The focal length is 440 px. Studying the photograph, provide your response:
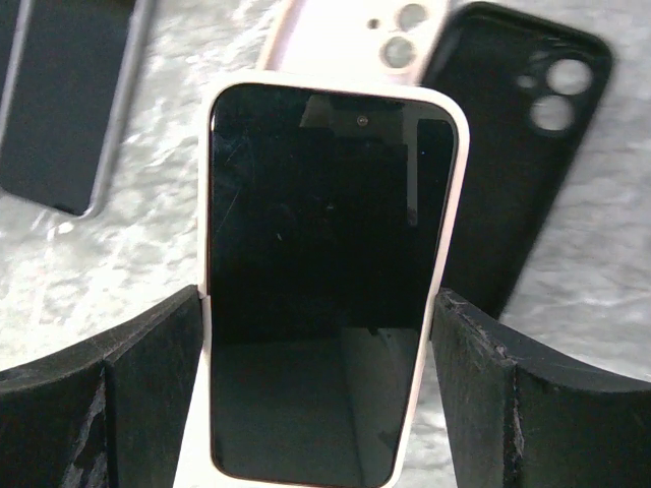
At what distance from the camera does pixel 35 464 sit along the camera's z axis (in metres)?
0.06

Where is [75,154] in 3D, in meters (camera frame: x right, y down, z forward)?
(-0.139, -0.050, 0.247)

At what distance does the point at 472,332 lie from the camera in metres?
0.10

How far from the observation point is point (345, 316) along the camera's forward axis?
0.14 metres

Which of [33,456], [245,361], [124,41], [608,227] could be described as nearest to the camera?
[33,456]

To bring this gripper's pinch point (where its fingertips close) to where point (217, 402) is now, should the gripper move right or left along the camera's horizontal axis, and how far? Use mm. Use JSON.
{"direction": "left", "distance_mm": 36}

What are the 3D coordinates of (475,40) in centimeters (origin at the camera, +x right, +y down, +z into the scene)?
(7.0, -9.5, 20.2)

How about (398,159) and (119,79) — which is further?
(119,79)

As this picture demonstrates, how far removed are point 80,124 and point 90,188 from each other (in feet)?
0.12

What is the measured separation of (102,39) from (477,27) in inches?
7.75

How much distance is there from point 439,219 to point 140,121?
19.1 centimetres

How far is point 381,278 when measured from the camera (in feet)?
0.43

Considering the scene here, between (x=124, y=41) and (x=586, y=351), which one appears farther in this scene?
(x=124, y=41)

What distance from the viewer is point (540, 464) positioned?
0.07 m

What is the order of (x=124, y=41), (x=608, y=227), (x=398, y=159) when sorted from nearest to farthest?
(x=398, y=159) < (x=608, y=227) < (x=124, y=41)

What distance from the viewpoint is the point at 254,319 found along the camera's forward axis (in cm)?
13.9

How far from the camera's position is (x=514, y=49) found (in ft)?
0.65

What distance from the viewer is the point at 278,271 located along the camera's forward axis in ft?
0.44

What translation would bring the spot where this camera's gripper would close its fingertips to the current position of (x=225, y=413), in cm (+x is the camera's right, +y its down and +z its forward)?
(-3.3, 4.0, 0.3)

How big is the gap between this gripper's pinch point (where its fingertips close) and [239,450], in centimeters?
6.4

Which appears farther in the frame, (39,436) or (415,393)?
(415,393)

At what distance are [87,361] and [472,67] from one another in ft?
0.64

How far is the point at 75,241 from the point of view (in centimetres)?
25.7

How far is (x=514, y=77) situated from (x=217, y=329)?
0.555 ft

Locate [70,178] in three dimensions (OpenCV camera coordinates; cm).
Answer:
(-14.2, -3.7, 24.8)

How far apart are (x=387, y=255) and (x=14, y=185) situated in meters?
0.24

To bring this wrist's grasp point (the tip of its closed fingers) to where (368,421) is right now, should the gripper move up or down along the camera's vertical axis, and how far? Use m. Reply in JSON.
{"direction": "down", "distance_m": 0.043}
